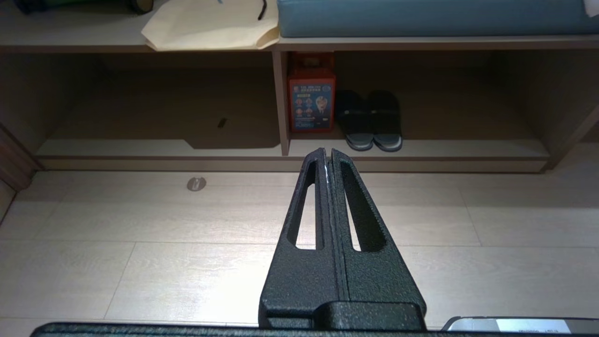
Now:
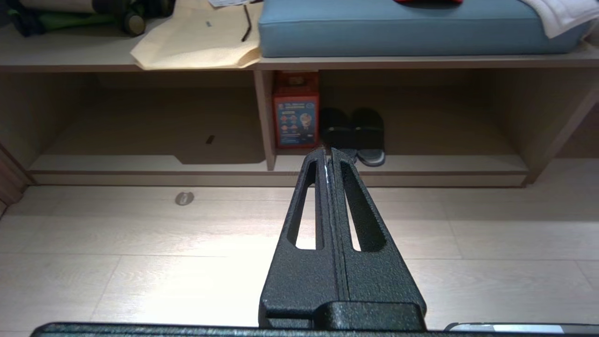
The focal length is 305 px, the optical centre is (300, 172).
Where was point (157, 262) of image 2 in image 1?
[173, 249]
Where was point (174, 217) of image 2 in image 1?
[187, 203]
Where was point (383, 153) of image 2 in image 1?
[400, 138]
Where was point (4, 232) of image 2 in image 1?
[15, 218]
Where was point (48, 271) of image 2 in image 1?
[63, 258]
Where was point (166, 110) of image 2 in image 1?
[174, 92]
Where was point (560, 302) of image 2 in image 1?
[580, 290]
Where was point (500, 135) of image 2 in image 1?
[519, 119]
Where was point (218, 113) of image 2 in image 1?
[227, 96]
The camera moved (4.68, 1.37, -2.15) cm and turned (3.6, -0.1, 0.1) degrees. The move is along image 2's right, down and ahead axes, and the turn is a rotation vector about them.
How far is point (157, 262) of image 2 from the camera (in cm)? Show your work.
In image 1: (173, 249)
Lens distortion: small
Without the rotation = (173, 249) rotated by (-3.6, 0.1, -0.1) degrees = (171, 270)
Shift in x = 171 − 157 = 14 px
Pixels from centre = 171 − 300 = -129 px
Depth = (focal length × move right − pixels from centre × move ahead) / shift = (305 × 4.68 − (-129) × (-2.15)) / 14 = (1427.4 − 277.35) / 14 = 1150.05 / 14 = 82.1 cm
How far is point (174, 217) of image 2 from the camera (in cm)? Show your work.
In image 1: (187, 203)
Lens distortion: small
Without the rotation = (187, 203) rotated by (-3.6, 0.1, -0.1) degrees = (187, 223)
Shift in x = 187 − 174 = 13 px
Pixels from centre = 187 − 300 = -113 px
Depth = (focal length × move right − pixels from centre × move ahead) / shift = (305 × 4.68 − (-113) × (-2.15)) / 13 = (1427.4 − 242.95) / 13 = 1184.45 / 13 = 91.1 cm
